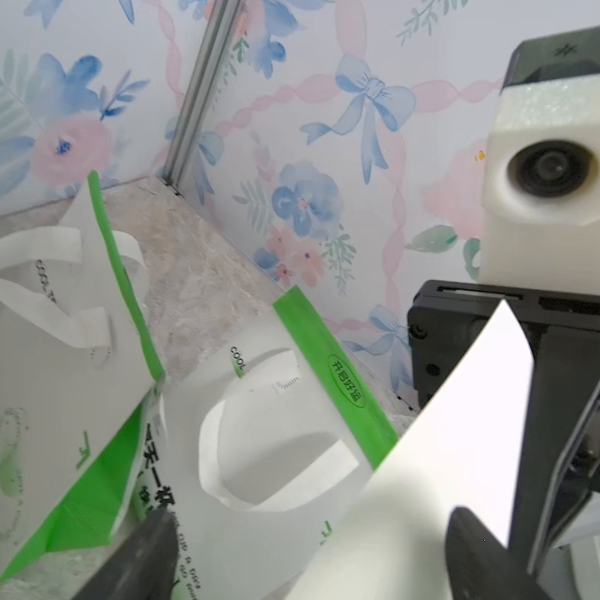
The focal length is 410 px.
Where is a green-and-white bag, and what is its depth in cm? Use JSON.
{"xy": [68, 368], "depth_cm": 30.1}
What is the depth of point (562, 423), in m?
0.119
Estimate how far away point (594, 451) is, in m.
0.142
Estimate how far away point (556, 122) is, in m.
0.102
